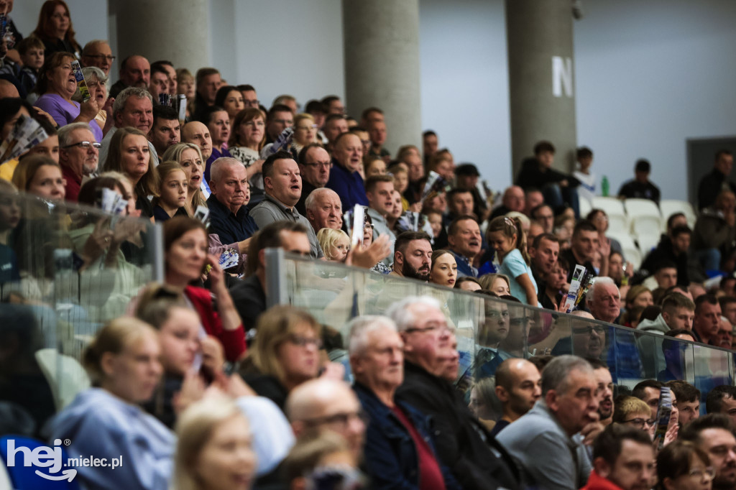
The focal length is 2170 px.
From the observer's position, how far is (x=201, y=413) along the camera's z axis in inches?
223

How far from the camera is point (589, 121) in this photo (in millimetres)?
35469

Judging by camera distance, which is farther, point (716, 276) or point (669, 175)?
point (669, 175)

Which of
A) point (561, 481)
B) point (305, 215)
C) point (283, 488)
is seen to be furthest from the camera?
point (305, 215)

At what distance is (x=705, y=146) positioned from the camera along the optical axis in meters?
34.4

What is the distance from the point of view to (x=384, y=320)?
7500 mm

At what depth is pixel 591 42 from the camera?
3566 centimetres

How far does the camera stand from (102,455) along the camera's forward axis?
602 centimetres

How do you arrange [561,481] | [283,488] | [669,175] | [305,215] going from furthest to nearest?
[669,175] > [305,215] > [561,481] > [283,488]

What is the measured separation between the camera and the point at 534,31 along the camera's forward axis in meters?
28.1

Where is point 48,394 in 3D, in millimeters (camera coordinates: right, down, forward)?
(-975, 455, 6609)

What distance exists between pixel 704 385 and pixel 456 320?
12.0 feet

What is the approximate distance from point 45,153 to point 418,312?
2066mm

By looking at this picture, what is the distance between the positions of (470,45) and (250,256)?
1104 inches

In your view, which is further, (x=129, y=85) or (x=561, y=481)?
(x=129, y=85)

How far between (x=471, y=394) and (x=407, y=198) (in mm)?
9287

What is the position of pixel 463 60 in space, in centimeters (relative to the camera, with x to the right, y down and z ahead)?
(159, -308, 3622)

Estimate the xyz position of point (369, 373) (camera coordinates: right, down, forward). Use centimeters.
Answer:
(0, 44, 734)

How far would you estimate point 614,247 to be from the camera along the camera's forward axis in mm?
21781

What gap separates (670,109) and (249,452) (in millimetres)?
29596

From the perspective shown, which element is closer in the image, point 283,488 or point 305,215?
point 283,488

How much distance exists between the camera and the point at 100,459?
6043mm

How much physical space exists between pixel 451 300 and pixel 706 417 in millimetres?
1439
